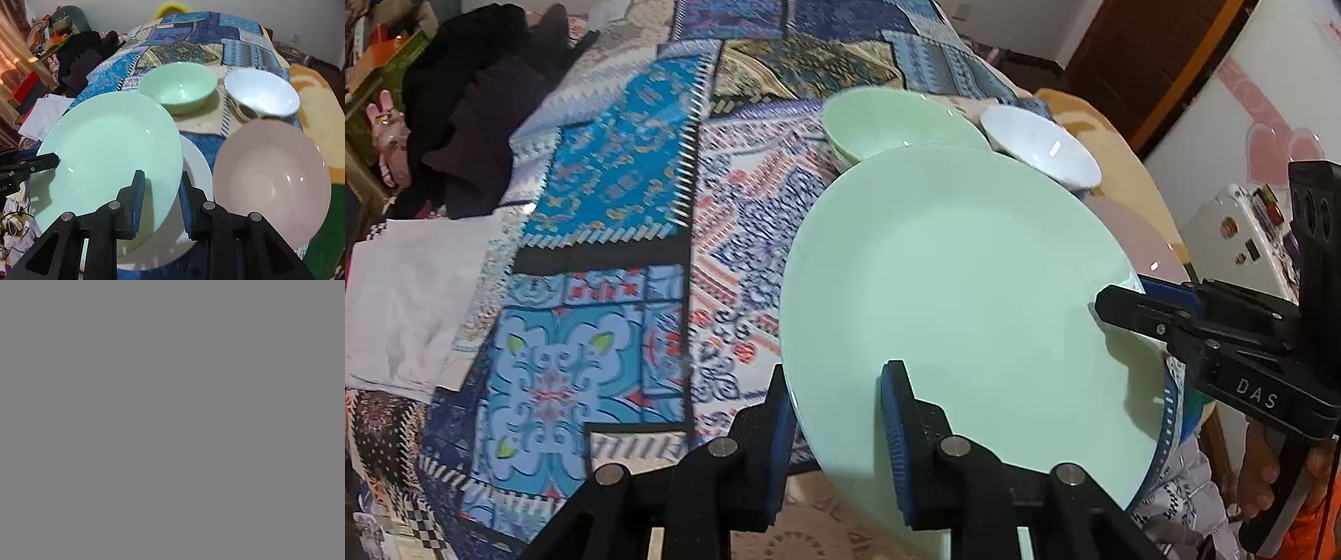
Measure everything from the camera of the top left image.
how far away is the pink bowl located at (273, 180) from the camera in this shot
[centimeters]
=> That's 17.2 cm.
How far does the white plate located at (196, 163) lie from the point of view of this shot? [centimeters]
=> Close to 18.5 cm.
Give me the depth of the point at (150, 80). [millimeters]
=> It's about 297 mm away.
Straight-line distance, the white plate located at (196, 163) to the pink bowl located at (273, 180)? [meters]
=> Somewhere around 0.109 m.
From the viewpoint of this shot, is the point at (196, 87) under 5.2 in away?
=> Nope
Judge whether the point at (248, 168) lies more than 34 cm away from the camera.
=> Nope
